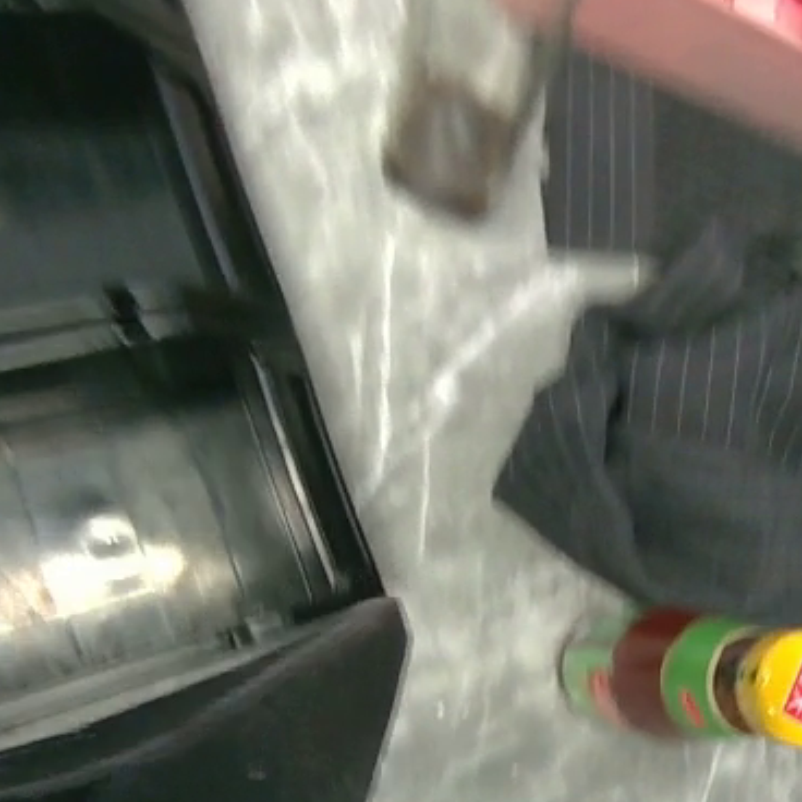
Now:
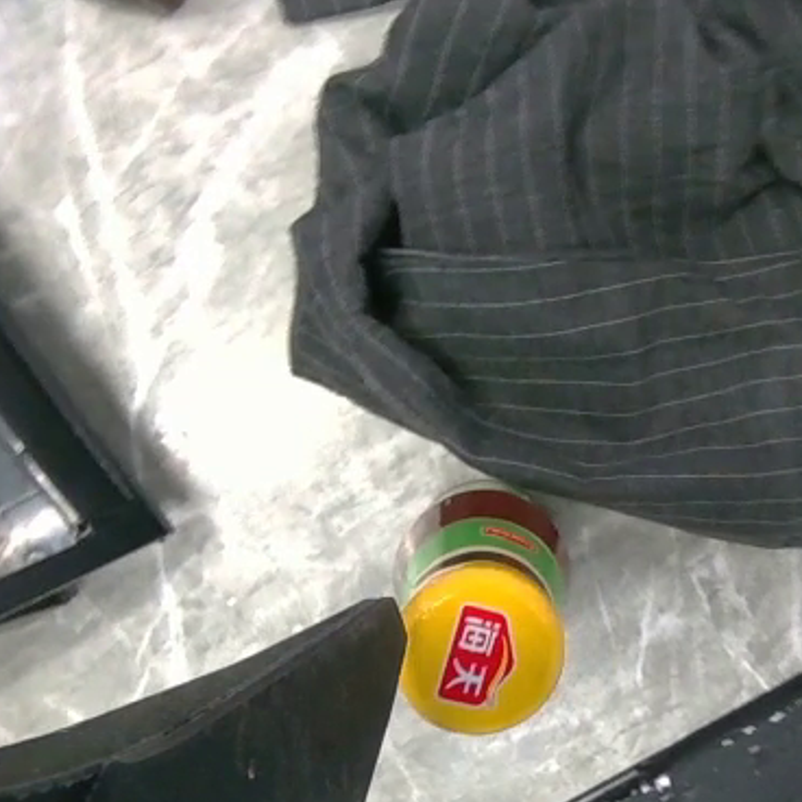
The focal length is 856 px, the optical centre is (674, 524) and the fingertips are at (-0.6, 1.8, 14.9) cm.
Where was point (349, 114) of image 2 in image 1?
[599, 327]
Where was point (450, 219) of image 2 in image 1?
[667, 415]
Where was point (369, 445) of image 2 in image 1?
[534, 570]
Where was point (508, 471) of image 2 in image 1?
[655, 609]
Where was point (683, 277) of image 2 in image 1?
out of view
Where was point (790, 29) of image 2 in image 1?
out of view
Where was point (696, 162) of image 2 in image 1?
out of view
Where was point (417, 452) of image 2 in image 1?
[569, 583]
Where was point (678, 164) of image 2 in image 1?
out of view
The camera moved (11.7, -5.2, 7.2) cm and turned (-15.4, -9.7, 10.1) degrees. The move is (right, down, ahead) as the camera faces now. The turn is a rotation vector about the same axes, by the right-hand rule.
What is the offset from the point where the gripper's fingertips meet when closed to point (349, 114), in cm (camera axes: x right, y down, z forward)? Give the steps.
Match in image 1: (599, 327)
Lens distortion: small
With the camera's turn undone = (599, 327) rotated by (15.4, 9.7, -10.1) degrees = (686, 70)
Parallax in x = 686 - 349 = 337 px
Pixels from centre = 686 - 674 = 12 px
Depth = (focal length · move right - pixels from centre · move ahead) / parallax = (856 · 11.7 - 12 · 7.2) / 337 = (10015.2 - 86.4) / 337 = 9928.8 / 337 = 29.5 cm
Right of the camera ≈ -11.3 cm
Down from the camera ≈ -14.3 cm
From the fingertips = (right, down, depth) - fingertips = (-11.3, -14.3, 29.5) - (-0.6, 1.8, 14.9) = (-10.7, -16.1, 14.6) cm
Between the fingers? no
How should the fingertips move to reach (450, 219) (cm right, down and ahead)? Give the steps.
Match in image 1: (667, 415)
Lens distortion: small
With the camera's turn undone = (667, 415) rotated by (15.4, 9.7, -10.1) degrees = (776, 154)
Parallax in x = 776 - 450 = 326 px
Pixels from centre = 776 - 674 = 102 px
Depth = (focal length · move right - pixels from centre · move ahead) / parallax = (856 · 11.7 - 102 · 7.2) / 326 = (10015.2 - 734.4) / 326 = 9280.8 / 326 = 28.5 cm
Right of the camera = (x - centre x) · depth / focal length = (450 - 674) · 28.5 / 856 = -7.5 cm
Down from the camera = (y - centre y) · depth / focal length = (219 - 524) · 28.5 / 856 = -10.2 cm
From the fingertips = (right, down, depth) - fingertips = (-7.5, -10.2, 28.5) - (-0.6, 1.8, 14.9) = (-6.9, -12.0, 13.6) cm
Between the fingers? no
